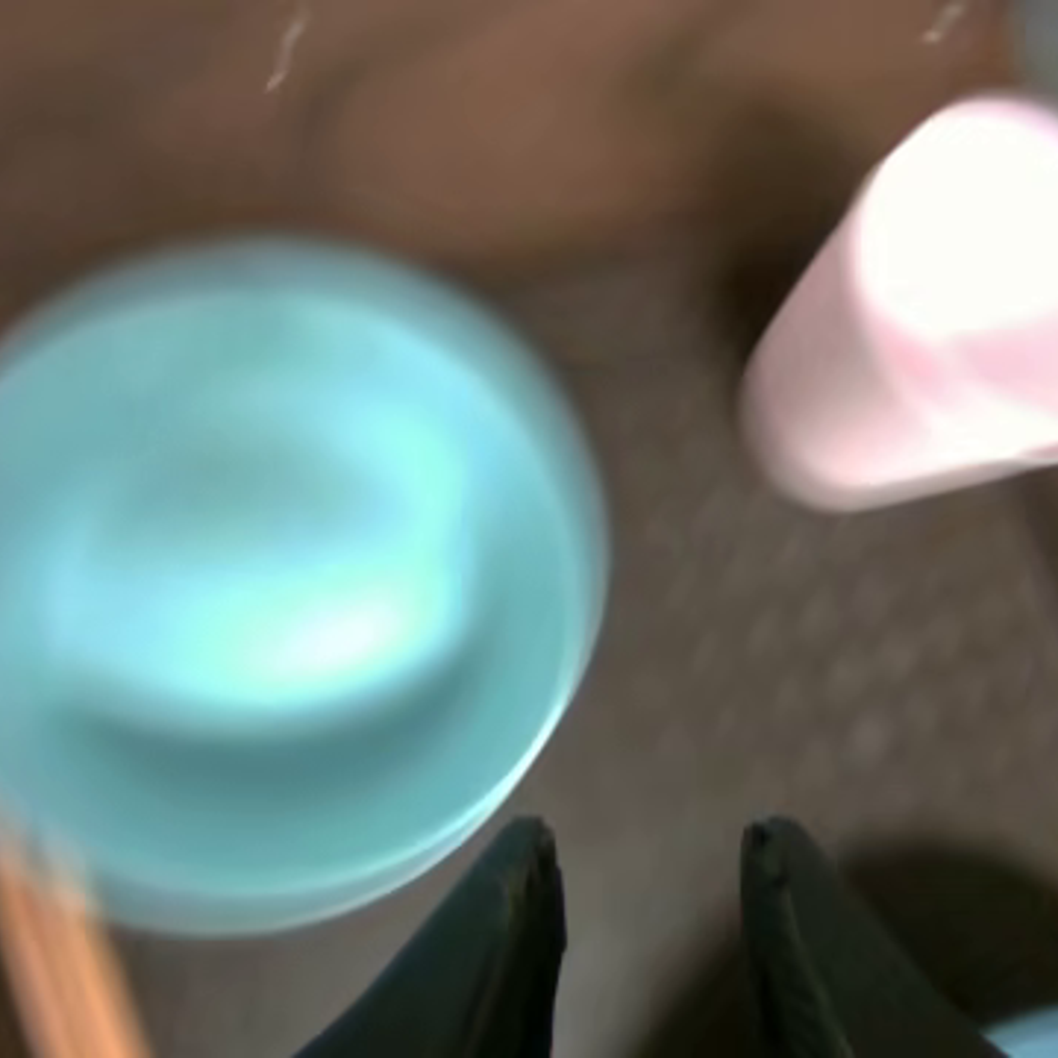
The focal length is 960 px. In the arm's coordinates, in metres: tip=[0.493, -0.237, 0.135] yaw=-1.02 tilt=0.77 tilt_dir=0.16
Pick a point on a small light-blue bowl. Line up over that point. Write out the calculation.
Small light-blue bowl: pixel (242, 598)
Where the gripper would land: (474, 818)
Offset right in the image ≈ -0.049 m
Offset up in the image ≈ 0.046 m
Image right, in the arm's axes = (cos(yaw), sin(yaw)) = (cos(-1.02), sin(-1.02)) = (0.523, -0.852)
Image up, in the arm's axes = (-sin(yaw), cos(yaw)) = (0.852, 0.523)
Move = offset right × image right + offset up × image up = -0.049 × (0.523, -0.852) + 0.046 × (0.852, 0.523) = (0.014, 0.066) m
New position = tip + move = (0.493, -0.237) + (0.014, 0.066) = (0.507, -0.171) m
Length of the move = √(0.014² + 0.066²) = 0.067 m
Lined up before the move (within 0.02 m)? 0.067 ≥ 0.02, so no
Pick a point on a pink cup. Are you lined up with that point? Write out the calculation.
Pink cup: pixel (974, 339)
Where the gripper would land: (474, 818)
Offset right in the image ≈ 0.115 m
Offset up in the image ≈ 0.114 m
Image right, in the arm's axes = (cos(yaw), sin(yaw)) = (cos(-1.02), sin(-1.02)) = (0.523, -0.852)
Image up, in the arm's axes = (-sin(yaw), cos(yaw)) = (0.852, 0.523)
Move = offset right × image right + offset up × image up = 0.115 × (0.523, -0.852) + 0.114 × (0.852, 0.523) = (0.157, -0.038) m
New position = tip + move = (0.493, -0.237) + (0.157, -0.038) = (0.650, -0.275) m
Length of the move = √(0.157² + (-0.038)²) = 0.162 m
Lined up (within 0.02 m)? 0.162 ≥ 0.02, so no
